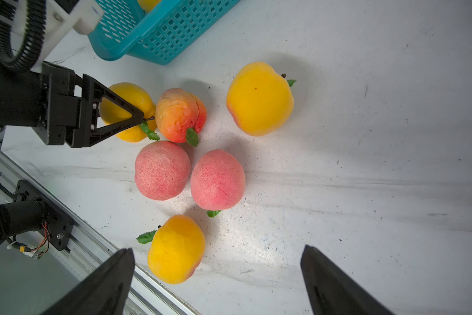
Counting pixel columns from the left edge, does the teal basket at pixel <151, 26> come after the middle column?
no
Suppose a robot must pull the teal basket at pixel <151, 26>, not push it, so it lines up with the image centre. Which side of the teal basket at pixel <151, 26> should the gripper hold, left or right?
right
